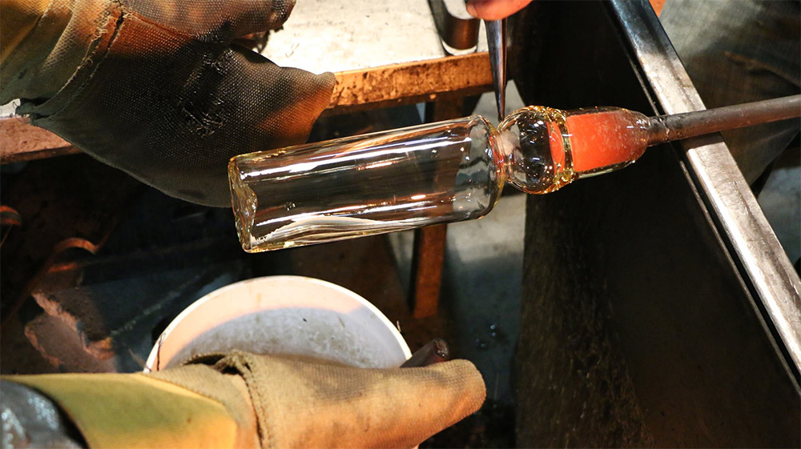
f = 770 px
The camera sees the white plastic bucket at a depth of 84.6 cm.
